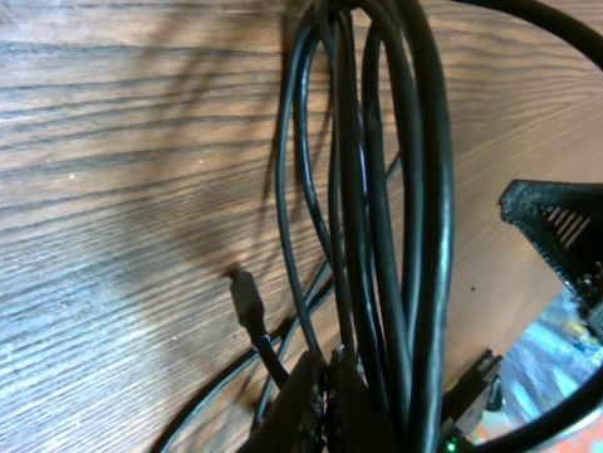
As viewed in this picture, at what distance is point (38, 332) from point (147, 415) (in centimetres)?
6.3

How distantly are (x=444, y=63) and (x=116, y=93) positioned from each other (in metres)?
0.175

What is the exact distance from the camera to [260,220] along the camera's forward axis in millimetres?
176

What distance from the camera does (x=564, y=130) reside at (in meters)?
0.401

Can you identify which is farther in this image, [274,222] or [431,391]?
[274,222]

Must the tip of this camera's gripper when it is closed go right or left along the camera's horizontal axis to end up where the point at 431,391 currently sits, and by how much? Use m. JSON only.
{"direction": "right", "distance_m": 0.018}

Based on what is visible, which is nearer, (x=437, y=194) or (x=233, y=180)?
(x=437, y=194)

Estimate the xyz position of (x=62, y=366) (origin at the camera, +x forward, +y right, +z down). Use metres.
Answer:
(0.142, -0.080, 0.047)

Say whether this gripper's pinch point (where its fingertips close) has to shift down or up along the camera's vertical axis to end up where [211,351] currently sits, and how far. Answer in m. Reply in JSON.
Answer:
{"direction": "down", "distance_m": 0.022}

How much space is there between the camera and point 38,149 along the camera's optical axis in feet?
0.378

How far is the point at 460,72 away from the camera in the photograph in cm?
23.6

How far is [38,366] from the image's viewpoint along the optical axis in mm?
136

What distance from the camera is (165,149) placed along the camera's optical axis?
13.8 cm

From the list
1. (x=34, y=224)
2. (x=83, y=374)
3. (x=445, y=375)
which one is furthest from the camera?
(x=445, y=375)

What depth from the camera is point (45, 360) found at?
13.7 centimetres

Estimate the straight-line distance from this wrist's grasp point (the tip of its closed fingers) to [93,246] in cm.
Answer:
8.6

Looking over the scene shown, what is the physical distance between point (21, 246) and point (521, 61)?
315mm

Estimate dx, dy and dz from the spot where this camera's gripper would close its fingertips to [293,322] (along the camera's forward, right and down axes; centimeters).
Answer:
(11.7, -1.0, 1.6)

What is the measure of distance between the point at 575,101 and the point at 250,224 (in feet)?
1.293

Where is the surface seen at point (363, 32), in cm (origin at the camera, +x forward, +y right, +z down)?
(17.5, 2.7, -8.4)

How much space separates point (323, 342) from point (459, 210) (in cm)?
14.5

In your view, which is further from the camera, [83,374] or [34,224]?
[83,374]

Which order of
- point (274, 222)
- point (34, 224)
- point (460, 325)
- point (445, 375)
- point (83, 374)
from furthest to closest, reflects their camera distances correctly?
point (445, 375)
point (460, 325)
point (274, 222)
point (83, 374)
point (34, 224)

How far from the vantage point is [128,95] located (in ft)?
0.410

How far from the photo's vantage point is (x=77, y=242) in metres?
0.131

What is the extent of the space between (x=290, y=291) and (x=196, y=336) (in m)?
0.051

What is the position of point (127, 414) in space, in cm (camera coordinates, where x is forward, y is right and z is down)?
(16.6, -6.9, 7.4)
